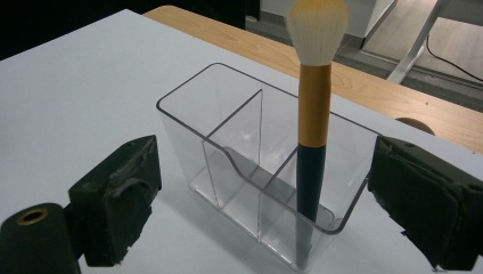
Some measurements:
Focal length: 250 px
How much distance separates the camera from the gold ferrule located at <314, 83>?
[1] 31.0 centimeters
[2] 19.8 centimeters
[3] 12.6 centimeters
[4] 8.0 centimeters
[3]
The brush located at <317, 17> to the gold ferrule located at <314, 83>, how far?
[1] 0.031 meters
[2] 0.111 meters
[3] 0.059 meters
[1]
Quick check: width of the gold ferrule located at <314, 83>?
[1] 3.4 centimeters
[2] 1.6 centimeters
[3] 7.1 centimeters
[2]
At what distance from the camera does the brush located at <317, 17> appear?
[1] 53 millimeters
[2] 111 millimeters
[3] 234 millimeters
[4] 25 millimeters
[2]
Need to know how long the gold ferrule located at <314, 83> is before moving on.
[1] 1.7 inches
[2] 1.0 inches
[1]
